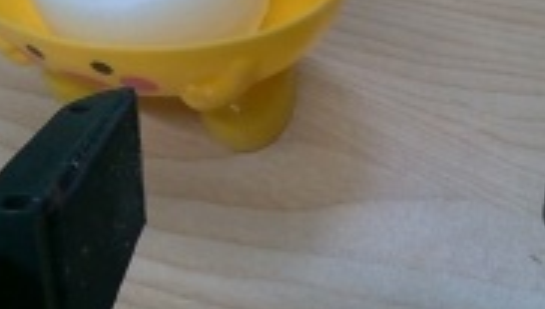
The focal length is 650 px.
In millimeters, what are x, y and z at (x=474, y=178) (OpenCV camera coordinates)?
(57, 7, 184)

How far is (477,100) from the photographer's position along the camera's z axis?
0.648 ft

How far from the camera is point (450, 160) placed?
188 mm

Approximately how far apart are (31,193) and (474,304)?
0.416ft

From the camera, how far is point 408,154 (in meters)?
0.19

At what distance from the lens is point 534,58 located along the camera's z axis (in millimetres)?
202

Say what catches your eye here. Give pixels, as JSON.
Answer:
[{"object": "bowl", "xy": [288, 4]}]

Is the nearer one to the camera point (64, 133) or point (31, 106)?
point (64, 133)

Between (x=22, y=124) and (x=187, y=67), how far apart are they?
92mm

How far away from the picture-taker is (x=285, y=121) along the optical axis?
202 mm

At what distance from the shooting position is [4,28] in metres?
0.17

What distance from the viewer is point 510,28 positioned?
20.9 cm

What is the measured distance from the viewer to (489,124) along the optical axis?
192 mm

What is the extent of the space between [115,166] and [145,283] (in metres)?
0.10

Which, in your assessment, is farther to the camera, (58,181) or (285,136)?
(285,136)

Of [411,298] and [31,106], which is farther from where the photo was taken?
[31,106]

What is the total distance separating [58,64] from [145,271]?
0.06 m

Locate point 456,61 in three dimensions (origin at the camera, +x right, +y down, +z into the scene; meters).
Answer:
(0.059, -0.030, 0.206)
